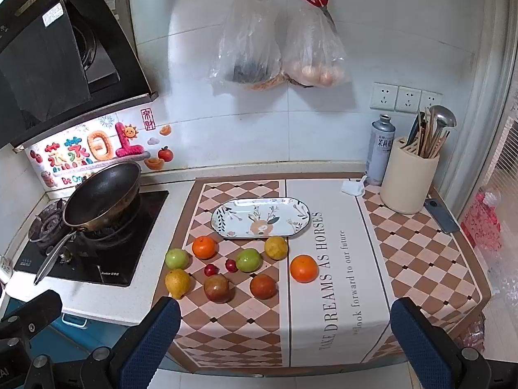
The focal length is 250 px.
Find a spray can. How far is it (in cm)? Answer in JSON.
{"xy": [380, 150], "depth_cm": 74.8}
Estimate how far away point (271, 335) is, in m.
0.52
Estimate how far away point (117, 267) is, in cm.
60.8
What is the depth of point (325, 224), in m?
0.71
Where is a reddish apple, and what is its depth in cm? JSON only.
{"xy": [216, 288], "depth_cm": 51.6}
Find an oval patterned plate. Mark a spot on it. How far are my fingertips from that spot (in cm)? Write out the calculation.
Where the fingertips would meet: pixel (286, 296), depth: about 12.9 cm
Oval patterned plate: pixel (224, 210), depth: about 74.1 cm
Ahead = object depth - fingertip depth = 74.1 - 12.9 = 61.2 cm
Right of the fingertips: about -17.9 cm
Down from the fingertips: about -8.3 cm
Straight-line distance = sqrt(ahead^2 + right^2 + down^2) = sqrt(61.2^2 + (-17.9)^2 + (-8.3)^2) = 64.3 cm
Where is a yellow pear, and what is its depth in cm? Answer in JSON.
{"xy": [177, 282], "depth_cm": 52.8}
